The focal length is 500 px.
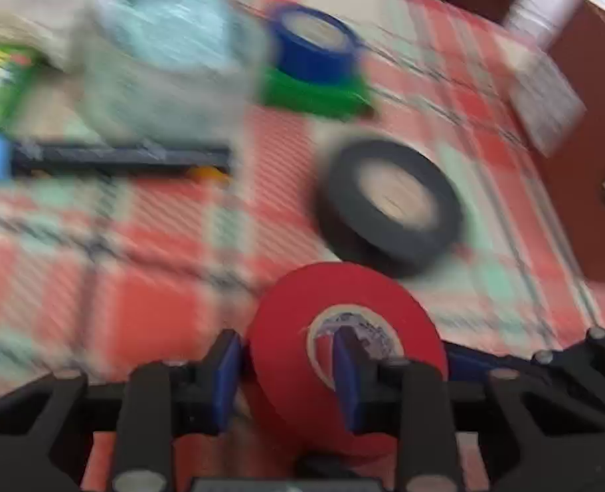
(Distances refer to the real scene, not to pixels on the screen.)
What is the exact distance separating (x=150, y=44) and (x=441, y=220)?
153mm

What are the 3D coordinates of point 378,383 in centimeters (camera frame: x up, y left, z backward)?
(-3.0, -1.7, -10.5)

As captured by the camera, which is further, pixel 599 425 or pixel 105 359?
pixel 105 359

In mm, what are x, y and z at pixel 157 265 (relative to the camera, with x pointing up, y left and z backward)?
(-7, 53, -175)

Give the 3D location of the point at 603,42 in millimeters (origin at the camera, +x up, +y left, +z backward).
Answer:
(129, -198, -260)

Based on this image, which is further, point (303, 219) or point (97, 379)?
point (303, 219)

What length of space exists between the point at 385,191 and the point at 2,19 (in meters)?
0.210

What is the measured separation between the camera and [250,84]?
20.8 cm

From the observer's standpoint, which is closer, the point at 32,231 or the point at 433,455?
the point at 433,455

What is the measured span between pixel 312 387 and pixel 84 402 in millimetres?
68

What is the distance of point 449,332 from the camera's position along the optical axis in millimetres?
203

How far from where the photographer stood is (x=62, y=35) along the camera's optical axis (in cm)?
20.3

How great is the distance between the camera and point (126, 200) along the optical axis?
0.188 metres

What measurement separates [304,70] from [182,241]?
12.0 cm

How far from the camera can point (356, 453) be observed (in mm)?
131

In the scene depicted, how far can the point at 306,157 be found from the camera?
240 millimetres

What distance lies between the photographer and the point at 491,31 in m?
0.450

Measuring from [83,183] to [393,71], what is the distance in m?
0.232

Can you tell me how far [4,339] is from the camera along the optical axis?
5.38 inches

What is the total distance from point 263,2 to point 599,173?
258mm

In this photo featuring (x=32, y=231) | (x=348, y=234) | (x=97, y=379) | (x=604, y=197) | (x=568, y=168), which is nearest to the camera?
(x=97, y=379)

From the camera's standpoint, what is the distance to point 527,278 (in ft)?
0.799

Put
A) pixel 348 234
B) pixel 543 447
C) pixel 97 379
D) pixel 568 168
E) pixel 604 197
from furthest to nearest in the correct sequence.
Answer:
pixel 568 168 → pixel 604 197 → pixel 348 234 → pixel 97 379 → pixel 543 447
